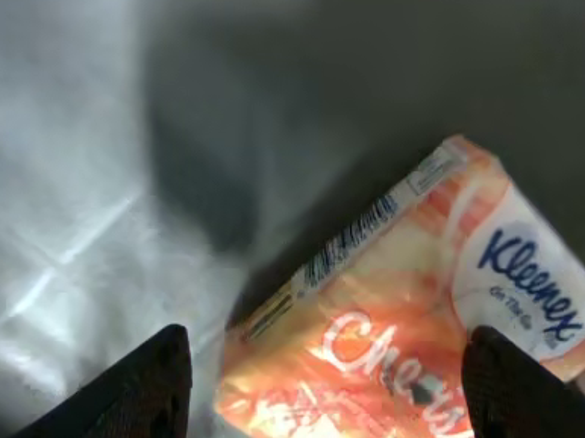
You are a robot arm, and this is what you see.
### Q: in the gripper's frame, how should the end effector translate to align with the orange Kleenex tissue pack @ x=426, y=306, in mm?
right by 21 mm and up by 7 mm

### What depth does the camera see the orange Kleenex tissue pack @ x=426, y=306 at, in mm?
about 96 mm

